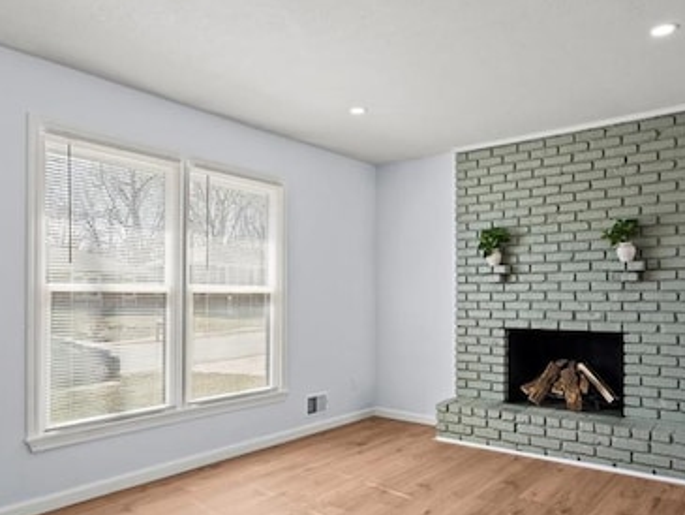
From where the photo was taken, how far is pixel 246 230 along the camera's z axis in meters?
4.46

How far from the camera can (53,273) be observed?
320cm

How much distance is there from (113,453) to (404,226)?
11.1ft

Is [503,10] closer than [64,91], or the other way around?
[503,10]

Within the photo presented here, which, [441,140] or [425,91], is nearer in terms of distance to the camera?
[425,91]

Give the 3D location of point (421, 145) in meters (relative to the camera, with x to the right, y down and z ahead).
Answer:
(0.70, -0.99, 5.11)

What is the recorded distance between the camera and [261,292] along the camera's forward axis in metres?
4.56

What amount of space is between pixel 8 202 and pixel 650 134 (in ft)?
14.0

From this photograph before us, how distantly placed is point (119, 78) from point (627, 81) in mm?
3139

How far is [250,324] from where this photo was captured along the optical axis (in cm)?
446

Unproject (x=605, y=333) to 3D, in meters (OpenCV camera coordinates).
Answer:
(2.11, 0.62, 4.55)

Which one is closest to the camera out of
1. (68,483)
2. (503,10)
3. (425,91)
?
(503,10)

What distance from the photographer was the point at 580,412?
4350mm

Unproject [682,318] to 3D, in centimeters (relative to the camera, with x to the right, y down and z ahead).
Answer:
(241, 44, 403)

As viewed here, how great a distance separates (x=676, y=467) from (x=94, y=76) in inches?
175

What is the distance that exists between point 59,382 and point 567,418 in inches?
138

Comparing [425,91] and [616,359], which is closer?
[425,91]

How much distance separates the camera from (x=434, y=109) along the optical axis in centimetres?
412

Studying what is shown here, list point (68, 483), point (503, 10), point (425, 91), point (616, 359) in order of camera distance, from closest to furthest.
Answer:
point (503, 10) → point (68, 483) → point (425, 91) → point (616, 359)

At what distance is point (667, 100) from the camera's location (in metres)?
3.96

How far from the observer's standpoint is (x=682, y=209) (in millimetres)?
4069

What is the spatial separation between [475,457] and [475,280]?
1.53 m

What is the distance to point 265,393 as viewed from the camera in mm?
4458
